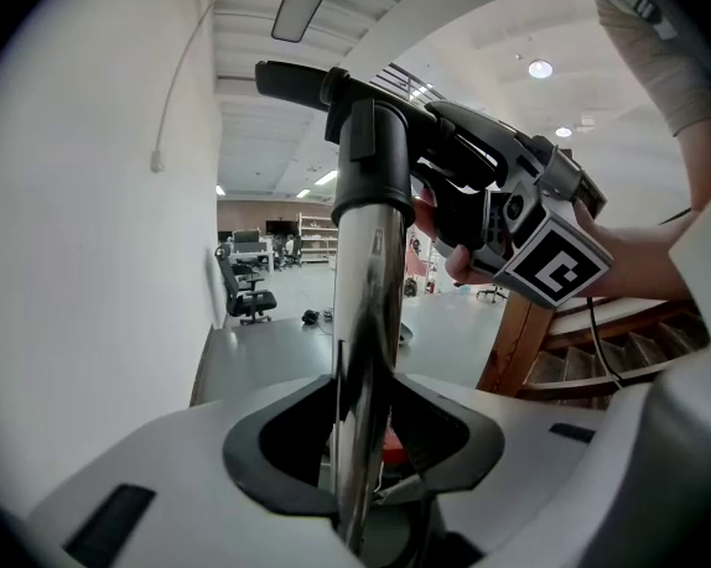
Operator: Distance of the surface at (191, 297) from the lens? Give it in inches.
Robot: About 46.2in
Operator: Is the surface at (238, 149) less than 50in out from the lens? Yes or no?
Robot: No
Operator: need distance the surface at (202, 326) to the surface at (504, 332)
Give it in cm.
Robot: About 200.8cm
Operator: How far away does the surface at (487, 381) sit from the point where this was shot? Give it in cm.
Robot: About 58.9cm
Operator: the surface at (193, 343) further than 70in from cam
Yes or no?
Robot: No
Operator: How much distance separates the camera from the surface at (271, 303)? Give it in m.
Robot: About 2.120m
